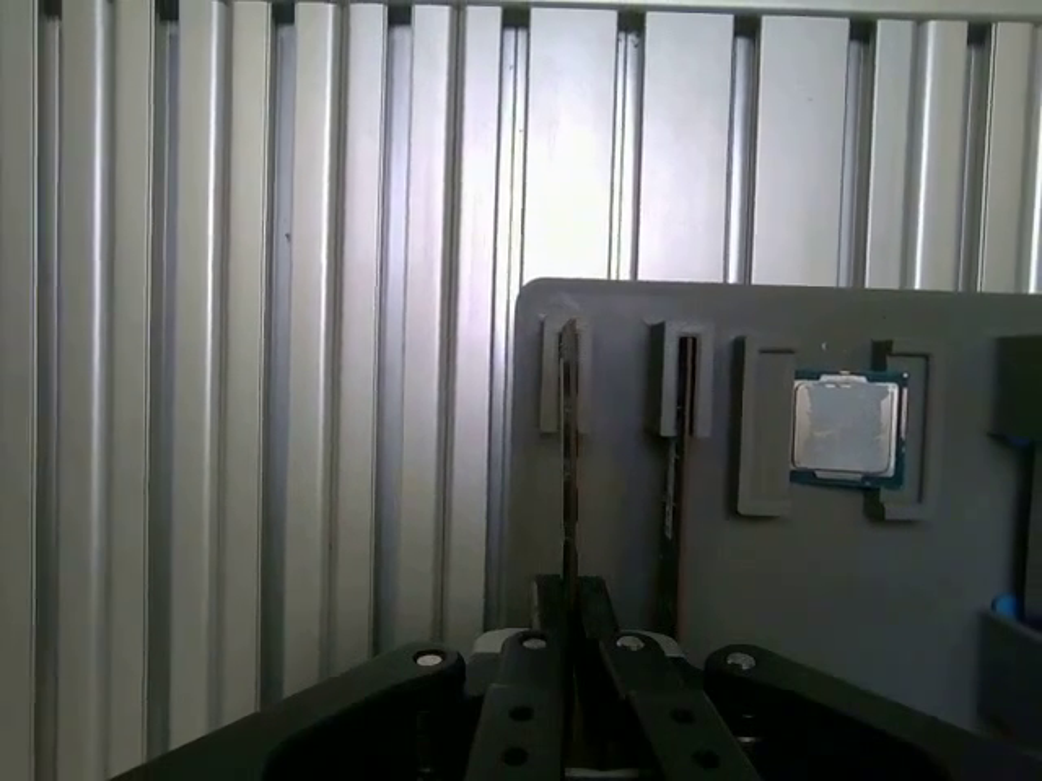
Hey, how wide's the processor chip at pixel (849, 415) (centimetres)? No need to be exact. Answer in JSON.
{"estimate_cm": 3}
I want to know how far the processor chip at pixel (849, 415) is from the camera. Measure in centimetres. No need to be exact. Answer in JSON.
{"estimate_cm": 20}
